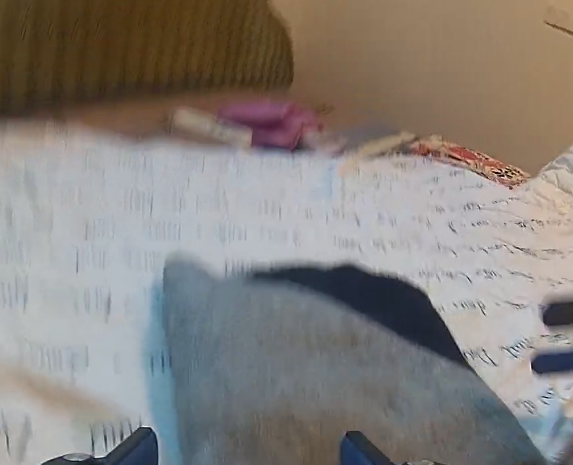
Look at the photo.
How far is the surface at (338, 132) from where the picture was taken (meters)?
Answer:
Around 1.413 meters
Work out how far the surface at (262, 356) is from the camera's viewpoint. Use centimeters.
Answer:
Around 26.2 centimeters
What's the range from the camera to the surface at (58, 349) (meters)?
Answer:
Around 0.275 meters
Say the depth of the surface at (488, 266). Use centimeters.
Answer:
Around 58.2 centimeters
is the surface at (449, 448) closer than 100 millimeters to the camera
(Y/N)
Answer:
N
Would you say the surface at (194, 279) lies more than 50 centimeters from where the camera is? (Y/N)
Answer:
N
